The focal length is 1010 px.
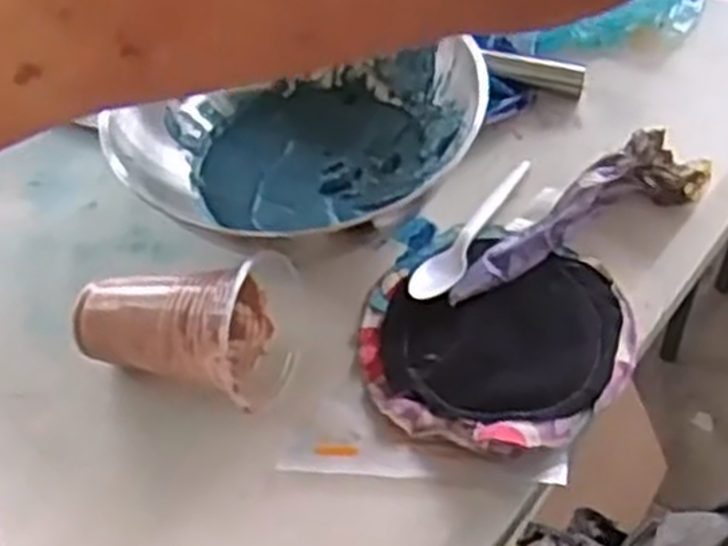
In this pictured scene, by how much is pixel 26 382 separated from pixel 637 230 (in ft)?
1.338

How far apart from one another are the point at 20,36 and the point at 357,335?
474 mm

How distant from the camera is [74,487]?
1.973 feet

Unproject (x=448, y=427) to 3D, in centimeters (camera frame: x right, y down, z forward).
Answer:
(5.0, 8.9, 58.6)

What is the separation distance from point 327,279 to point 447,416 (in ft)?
0.429

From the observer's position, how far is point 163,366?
612mm

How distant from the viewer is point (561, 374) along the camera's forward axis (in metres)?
0.593

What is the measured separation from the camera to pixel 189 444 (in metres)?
0.608

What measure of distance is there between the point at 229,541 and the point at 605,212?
0.318 meters

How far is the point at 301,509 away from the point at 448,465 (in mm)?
86

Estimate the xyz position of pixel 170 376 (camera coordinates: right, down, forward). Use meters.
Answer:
(-0.112, 0.061, 0.613)

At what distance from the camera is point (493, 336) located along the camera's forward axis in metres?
0.612

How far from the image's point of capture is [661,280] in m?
0.649

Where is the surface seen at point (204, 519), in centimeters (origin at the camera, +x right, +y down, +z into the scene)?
(-8.8, 13.8, 58.5)

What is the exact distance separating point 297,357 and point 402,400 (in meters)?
0.076

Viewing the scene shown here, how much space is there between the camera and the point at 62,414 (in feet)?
2.078

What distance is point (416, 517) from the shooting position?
567mm

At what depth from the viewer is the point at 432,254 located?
679 millimetres
